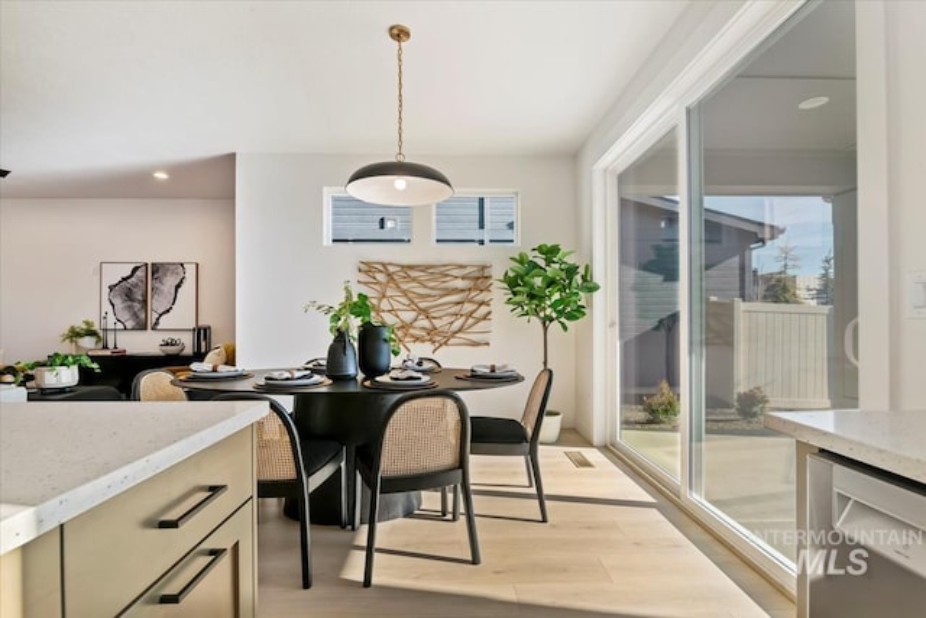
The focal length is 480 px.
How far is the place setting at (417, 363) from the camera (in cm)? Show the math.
Opposite edges: (392, 367), (439, 371)
True size ≈ 28.6 cm
Apparent size = √((439 - 392)² + (371 - 367)²) = 47 px
Distance from the camera = focal length × true size / apparent size = 480 × 28.6 / 47 = 292.1 cm
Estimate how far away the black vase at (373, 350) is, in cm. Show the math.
Opposite edges: (370, 322), (373, 379)
True size ≈ 29.5 cm
Apparent size = √((373 - 370)² + (379 - 322)²) = 57 px
Distance from the camera = focal length × true size / apparent size = 480 × 29.5 / 57 = 248.4 cm
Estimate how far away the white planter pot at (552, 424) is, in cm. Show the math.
Opposite edges: (554, 410), (547, 444)
True size ≈ 30.1 cm
Apparent size = √((554 - 547)² + (444 - 410)²) = 35 px
Distance from the camera = focal length × true size / apparent size = 480 × 30.1 / 35 = 412.8 cm
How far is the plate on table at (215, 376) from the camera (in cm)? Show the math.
Opposite edges: (177, 377), (254, 375)
True size ≈ 38.4 cm
Apparent size = √((254 - 177)² + (377 - 375)²) = 77 px
Distance from the camera = focal length × true size / apparent size = 480 × 38.4 / 77 = 239.4 cm
